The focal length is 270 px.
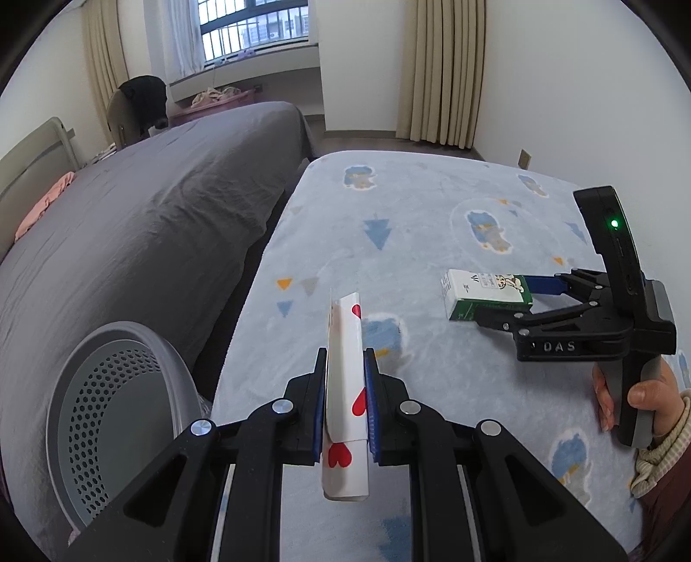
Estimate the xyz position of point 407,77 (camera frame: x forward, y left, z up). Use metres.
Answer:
(1.227, -0.378, 1.318)

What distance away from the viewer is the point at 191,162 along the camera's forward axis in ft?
1.54

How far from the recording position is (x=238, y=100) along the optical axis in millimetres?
1566

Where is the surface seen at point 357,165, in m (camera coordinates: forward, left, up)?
(0.420, -0.019, 0.212)

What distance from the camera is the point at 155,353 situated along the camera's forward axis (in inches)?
7.10

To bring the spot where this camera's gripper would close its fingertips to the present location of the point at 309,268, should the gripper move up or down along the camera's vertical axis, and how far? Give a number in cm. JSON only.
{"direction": "up", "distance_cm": 5.6}

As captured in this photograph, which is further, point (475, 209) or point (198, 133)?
point (198, 133)

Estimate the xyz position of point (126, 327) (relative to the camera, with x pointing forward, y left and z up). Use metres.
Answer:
(0.199, 0.224, -0.039)

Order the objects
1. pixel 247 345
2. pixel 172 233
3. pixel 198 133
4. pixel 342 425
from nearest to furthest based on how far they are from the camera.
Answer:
pixel 342 425 < pixel 247 345 < pixel 172 233 < pixel 198 133

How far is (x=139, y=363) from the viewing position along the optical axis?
0.803 feet

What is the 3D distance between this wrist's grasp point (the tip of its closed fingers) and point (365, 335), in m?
0.09

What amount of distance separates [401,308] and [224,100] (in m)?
2.12

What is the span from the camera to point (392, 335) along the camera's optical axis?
0.705ft

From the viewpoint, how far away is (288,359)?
0.20 metres

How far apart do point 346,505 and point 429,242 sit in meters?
0.27

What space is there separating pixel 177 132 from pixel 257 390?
1105 mm

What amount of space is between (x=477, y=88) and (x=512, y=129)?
51.6cm

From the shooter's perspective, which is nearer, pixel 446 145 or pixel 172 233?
pixel 172 233

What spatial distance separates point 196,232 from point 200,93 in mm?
2134

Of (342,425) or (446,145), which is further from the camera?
(446,145)

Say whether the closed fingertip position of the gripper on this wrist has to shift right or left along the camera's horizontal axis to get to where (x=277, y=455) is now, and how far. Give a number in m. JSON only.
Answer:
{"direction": "left", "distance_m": 0.018}

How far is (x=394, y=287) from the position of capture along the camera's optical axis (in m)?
0.25

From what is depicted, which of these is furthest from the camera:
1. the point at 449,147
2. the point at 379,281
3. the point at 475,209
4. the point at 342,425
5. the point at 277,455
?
the point at 449,147

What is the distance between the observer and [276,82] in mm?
1787

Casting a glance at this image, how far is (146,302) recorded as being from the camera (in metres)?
0.34

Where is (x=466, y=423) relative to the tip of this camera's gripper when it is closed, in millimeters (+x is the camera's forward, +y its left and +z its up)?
(32, -89, -63)

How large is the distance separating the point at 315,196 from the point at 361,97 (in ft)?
5.32
